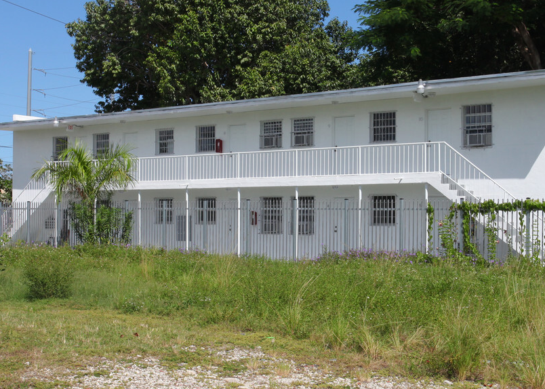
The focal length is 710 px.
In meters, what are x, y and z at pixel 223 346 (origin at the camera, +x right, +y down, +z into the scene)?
(-0.63, 1.95, 9.05)

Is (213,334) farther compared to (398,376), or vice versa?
(213,334)

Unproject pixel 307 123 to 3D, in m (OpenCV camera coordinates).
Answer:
(1.20, -2.44, 24.14)

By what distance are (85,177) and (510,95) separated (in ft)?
45.0

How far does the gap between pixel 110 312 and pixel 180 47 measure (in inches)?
994

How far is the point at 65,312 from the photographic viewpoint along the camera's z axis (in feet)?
39.0

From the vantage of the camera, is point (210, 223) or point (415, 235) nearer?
point (415, 235)

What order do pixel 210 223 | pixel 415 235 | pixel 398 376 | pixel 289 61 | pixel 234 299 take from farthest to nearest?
1. pixel 289 61
2. pixel 210 223
3. pixel 415 235
4. pixel 234 299
5. pixel 398 376

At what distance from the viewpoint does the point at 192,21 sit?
3507 cm

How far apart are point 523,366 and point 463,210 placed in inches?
417

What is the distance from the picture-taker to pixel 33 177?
977 inches

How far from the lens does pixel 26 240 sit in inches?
1065

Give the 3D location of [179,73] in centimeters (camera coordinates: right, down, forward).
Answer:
(-465, -611, 3609)

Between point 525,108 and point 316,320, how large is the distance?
40.6 feet

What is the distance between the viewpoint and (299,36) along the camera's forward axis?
37.7 m

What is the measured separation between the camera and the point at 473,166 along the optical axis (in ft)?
60.7

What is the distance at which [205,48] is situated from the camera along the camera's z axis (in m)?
35.3

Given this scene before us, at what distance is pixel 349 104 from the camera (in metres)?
23.2

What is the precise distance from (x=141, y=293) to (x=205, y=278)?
121cm

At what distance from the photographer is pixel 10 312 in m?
11.4

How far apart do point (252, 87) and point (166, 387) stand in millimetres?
28200

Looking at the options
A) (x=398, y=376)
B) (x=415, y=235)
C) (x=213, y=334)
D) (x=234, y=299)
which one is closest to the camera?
(x=398, y=376)
